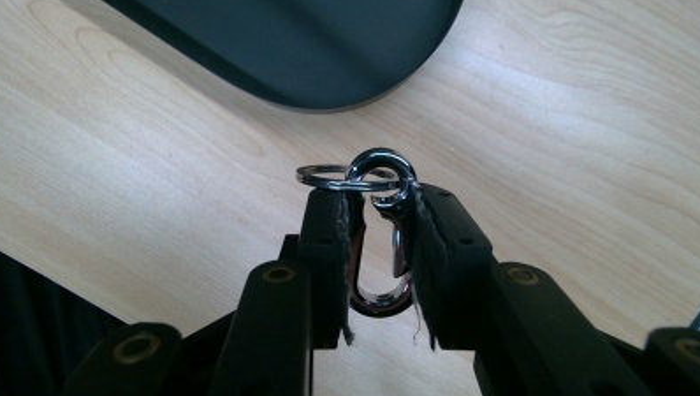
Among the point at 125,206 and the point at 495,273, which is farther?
the point at 125,206

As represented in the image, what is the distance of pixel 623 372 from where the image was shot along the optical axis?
0.166 feet

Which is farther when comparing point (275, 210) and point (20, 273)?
point (20, 273)

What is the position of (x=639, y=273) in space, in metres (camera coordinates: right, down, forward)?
(0.177, 0.046, 0.233)

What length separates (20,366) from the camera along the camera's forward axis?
28.4 centimetres

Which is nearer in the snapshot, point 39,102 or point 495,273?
point 495,273

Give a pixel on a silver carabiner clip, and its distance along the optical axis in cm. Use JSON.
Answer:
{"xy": [380, 247], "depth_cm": 23.0}

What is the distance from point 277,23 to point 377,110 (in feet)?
0.242

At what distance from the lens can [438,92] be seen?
219mm

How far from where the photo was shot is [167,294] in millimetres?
232

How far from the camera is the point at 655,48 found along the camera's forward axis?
0.712 feet

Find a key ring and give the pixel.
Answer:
[322, 175]

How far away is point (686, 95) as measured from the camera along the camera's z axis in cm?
22.0

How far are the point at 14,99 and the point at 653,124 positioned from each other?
37.0 centimetres

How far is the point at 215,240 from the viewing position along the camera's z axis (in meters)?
0.229

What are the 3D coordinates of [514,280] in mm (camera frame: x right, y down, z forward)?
(31, 16, 72)

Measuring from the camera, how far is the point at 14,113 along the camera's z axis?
220 millimetres

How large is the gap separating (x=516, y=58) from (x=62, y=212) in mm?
281

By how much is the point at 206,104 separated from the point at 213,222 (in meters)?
0.069
